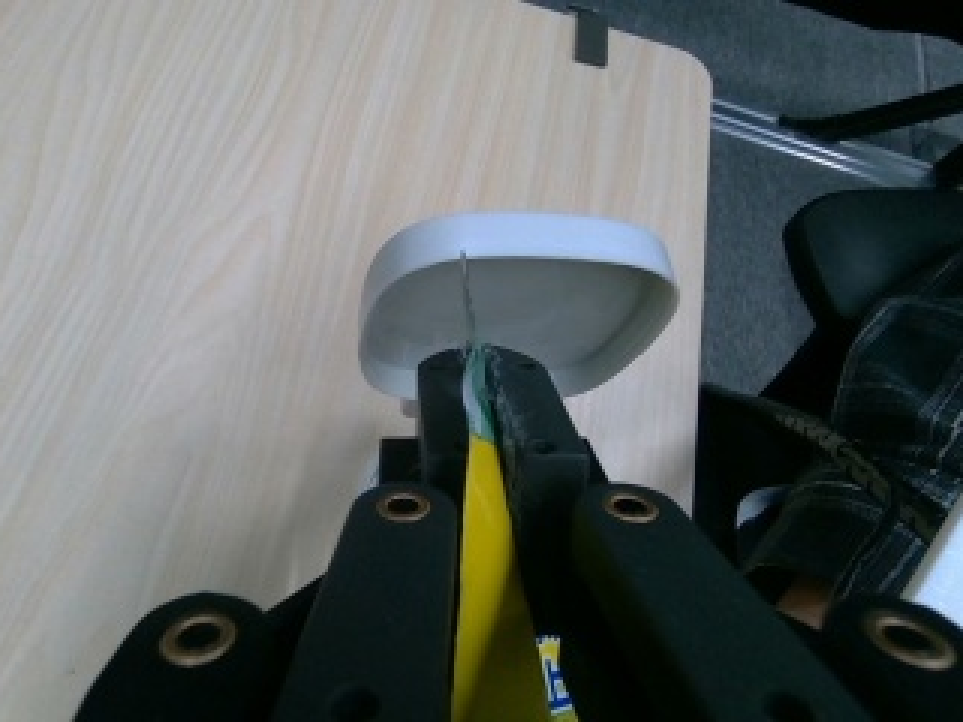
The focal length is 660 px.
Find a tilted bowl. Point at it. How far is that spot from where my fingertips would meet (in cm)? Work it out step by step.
Where the fingertips would meet: at (474, 404), depth ≈ 11.4 cm
Tilted bowl: at (516, 296), depth ≈ 16.1 cm
Ahead = object depth - fingertip depth = 16.1 - 11.4 = 4.7 cm
Right of the fingertips ≈ 1.4 cm
Down from the fingertips ≈ -2.4 cm
Distance = √(ahead² + right² + down²) = √(4.7² + 1.4² + (-2.4)²) = 5.5 cm
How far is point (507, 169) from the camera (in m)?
0.370
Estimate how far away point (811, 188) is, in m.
1.322
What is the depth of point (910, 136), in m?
1.417
